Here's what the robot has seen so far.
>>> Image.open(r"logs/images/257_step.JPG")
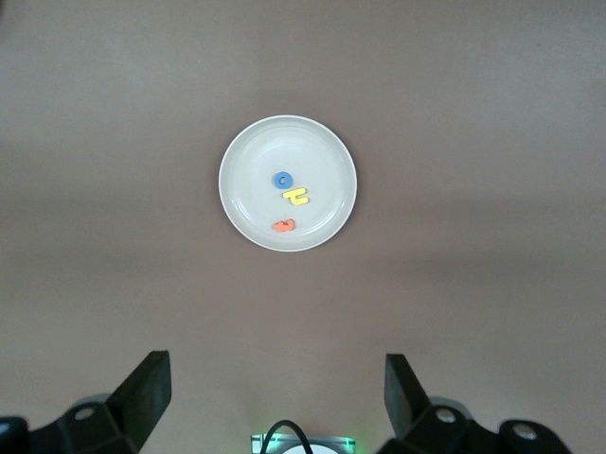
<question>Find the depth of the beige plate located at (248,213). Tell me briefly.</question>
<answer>About 0.562 m from the camera.</answer>
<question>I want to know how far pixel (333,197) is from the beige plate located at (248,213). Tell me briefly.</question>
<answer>~0.132 m</answer>
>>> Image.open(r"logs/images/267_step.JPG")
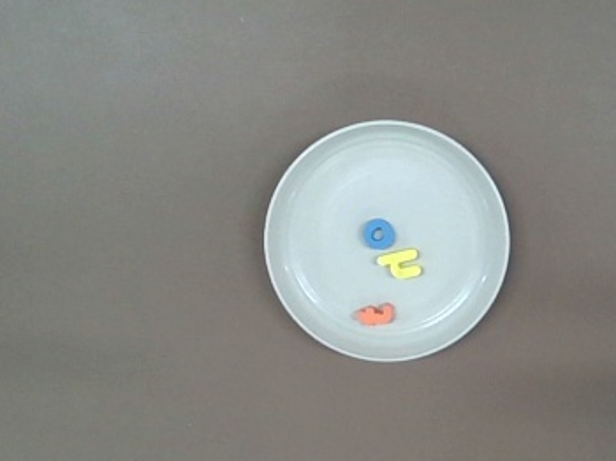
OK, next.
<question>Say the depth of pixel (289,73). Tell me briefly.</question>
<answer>It's roughly 0.566 m from the lens.</answer>
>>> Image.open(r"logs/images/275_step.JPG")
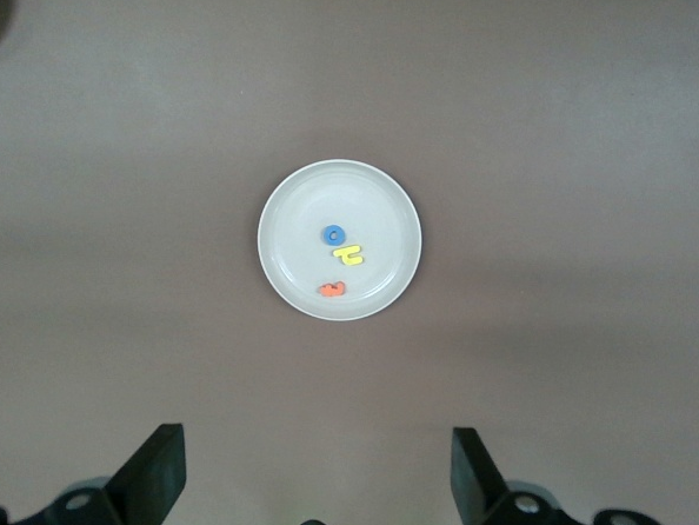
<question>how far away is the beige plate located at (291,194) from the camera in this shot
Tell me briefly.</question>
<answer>Roughly 0.558 m.</answer>
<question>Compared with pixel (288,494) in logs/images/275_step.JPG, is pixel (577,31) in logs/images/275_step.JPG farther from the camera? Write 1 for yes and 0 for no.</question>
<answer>0</answer>
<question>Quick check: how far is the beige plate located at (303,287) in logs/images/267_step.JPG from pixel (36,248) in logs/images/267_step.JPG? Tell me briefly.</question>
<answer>Roughly 0.234 m in a straight line.</answer>
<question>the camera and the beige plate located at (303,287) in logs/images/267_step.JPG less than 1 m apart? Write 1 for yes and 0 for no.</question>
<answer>1</answer>
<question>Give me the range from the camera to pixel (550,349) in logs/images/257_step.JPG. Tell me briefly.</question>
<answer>About 0.612 m from the camera.</answer>
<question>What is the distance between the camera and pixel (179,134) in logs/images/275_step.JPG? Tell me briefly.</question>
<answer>0.554 m or so.</answer>
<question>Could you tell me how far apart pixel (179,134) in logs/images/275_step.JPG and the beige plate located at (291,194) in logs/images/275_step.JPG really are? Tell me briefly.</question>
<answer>Around 0.153 m, point to point.</answer>
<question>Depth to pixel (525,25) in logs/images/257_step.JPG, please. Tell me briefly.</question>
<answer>0.479 m or so.</answer>
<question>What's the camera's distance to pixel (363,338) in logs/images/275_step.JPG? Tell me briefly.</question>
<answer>About 0.607 m from the camera.</answer>
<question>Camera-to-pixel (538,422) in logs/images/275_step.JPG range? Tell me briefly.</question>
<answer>It's about 0.628 m away.</answer>
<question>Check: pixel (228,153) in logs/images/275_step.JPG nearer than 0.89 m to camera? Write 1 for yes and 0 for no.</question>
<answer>1</answer>
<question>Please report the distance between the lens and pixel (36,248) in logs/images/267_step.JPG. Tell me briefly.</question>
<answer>About 0.622 m from the camera.</answer>
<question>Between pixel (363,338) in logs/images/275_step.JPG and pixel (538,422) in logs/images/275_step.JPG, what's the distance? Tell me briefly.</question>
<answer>Roughly 0.276 m.</answer>
